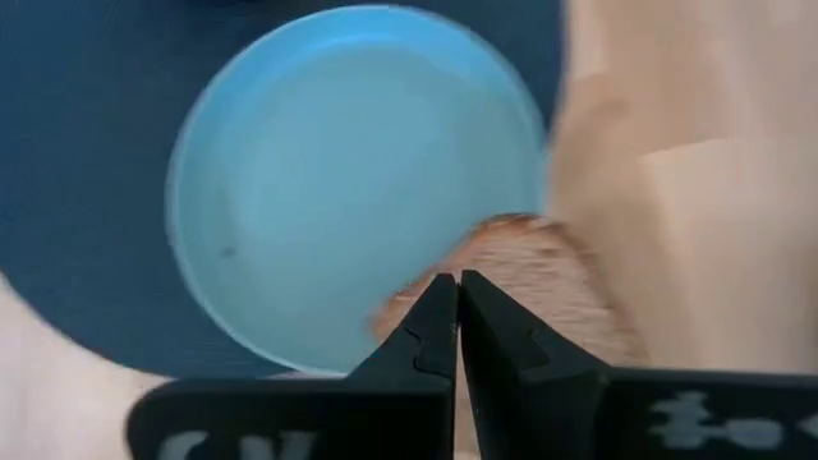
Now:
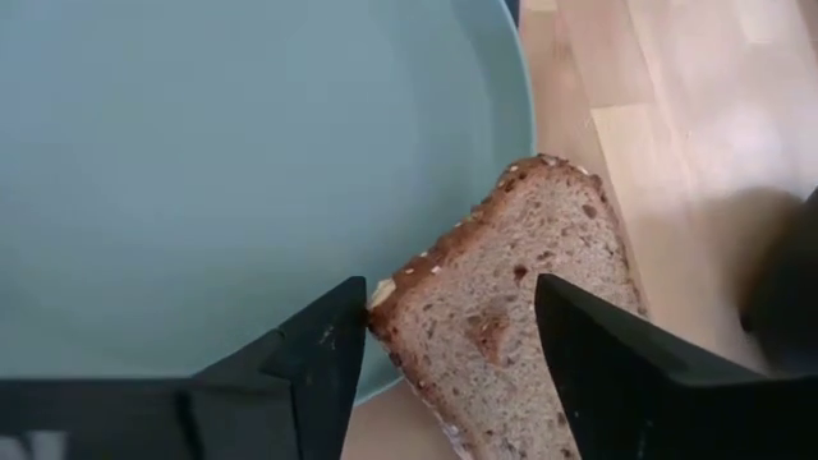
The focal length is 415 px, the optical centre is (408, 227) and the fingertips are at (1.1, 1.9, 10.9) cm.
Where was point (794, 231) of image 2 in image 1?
out of view
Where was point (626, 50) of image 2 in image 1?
[696, 94]
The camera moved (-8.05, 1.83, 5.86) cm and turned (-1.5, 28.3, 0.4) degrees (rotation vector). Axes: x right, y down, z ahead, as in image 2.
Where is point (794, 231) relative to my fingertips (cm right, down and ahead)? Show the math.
In image 1: out of view, so can't triangulate
Estimated depth: about 20.3 cm
Right of the camera: about 19.1 cm
Down from the camera: about 0.2 cm
Offset = (right, down, depth) - fingertips = (19.1, 0.2, 20.3) - (1.1, 1.9, 10.9) = (18.0, -1.7, 9.4) cm
Between the fingers? no
